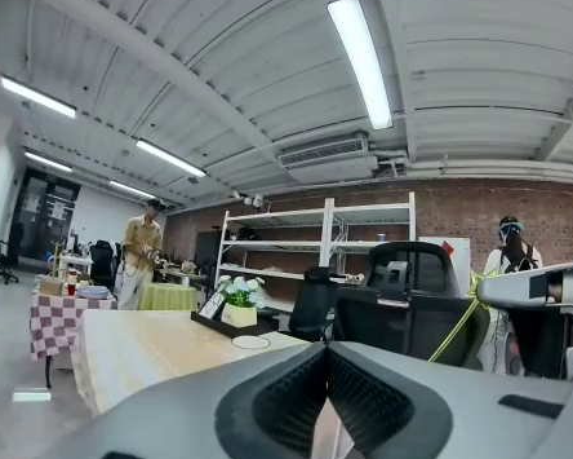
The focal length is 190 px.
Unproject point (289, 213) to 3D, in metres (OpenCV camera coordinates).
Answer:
(0.041, -0.211, 2.665)

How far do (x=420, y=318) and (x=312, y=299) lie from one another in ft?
4.525

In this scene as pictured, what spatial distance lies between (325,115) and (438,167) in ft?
4.983

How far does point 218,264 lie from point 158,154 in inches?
74.60

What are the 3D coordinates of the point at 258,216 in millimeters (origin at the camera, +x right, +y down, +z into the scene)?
(-415, -194, 2953)

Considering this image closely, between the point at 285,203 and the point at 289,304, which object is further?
the point at 285,203

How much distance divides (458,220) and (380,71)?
2003mm

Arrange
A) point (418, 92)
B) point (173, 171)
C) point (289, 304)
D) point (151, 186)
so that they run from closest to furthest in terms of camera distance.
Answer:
point (418, 92) → point (289, 304) → point (173, 171) → point (151, 186)

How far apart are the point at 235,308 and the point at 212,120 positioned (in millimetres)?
2677

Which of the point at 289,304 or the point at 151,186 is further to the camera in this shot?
the point at 151,186

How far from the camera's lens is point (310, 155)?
8.404ft

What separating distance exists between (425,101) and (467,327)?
218.2 centimetres

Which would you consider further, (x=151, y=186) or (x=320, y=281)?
(x=151, y=186)

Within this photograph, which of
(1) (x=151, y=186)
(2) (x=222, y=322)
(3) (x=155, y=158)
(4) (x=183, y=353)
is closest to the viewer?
(4) (x=183, y=353)

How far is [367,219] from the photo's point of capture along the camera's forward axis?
7.796 feet

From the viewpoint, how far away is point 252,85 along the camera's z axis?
1.900 metres

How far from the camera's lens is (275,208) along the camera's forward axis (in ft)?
11.823

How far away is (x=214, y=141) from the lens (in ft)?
9.674

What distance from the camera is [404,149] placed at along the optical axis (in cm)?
223.8

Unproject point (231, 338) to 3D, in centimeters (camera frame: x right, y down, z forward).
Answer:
(-19.0, 34.8, 58.6)

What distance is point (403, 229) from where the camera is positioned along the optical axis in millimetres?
2256

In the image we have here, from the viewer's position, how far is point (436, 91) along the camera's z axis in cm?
134.9

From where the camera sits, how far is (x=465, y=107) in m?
1.334
